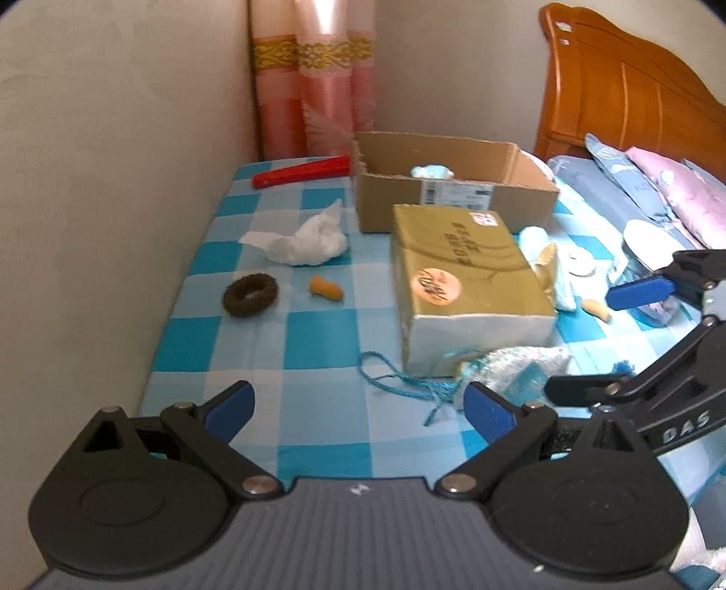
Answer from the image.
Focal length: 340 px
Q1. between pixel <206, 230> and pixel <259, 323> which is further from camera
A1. pixel <206, 230>

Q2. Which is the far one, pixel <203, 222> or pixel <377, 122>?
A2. pixel <377, 122>

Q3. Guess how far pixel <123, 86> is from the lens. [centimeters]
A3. 15.8 cm

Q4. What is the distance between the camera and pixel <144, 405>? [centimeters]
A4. 20.0 cm

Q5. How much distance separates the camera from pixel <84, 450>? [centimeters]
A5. 6.2 cm

